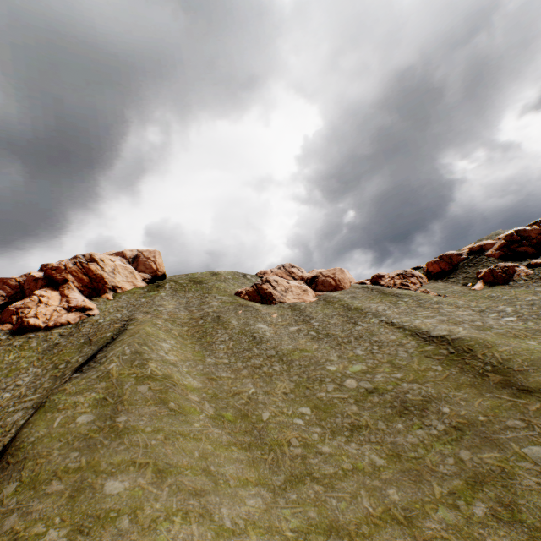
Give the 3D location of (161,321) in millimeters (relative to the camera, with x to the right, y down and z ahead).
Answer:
(-17920, 8437, 44625)

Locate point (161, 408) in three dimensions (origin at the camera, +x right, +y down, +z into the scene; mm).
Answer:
(-8751, 11049, 21625)

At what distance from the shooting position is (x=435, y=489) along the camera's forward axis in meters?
15.5

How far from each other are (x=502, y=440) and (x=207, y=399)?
21.8m

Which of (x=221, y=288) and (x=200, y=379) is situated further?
(x=221, y=288)

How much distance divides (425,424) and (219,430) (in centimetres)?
1550

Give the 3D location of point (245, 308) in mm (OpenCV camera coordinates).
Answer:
(-4670, 7044, 50656)

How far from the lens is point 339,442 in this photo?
65.1ft

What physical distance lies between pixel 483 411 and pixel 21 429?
33442 millimetres

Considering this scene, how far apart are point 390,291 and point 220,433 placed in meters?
40.8

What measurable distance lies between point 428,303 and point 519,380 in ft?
71.8

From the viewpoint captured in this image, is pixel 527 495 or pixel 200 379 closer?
pixel 527 495

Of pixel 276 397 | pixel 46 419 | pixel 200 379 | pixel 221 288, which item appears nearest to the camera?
pixel 46 419

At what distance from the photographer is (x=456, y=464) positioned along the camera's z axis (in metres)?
16.7

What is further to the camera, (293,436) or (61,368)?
(61,368)

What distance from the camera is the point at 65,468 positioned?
15.6 metres

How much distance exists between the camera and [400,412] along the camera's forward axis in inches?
854

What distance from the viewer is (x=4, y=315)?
4844 cm

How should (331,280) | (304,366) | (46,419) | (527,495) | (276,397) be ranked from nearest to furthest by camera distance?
(527,495) → (46,419) → (276,397) → (304,366) → (331,280)

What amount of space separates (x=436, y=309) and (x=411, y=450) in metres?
27.1

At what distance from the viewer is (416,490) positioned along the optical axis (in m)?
15.6

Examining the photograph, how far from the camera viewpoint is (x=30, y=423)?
19.6 m

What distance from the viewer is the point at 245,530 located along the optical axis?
13.1 metres
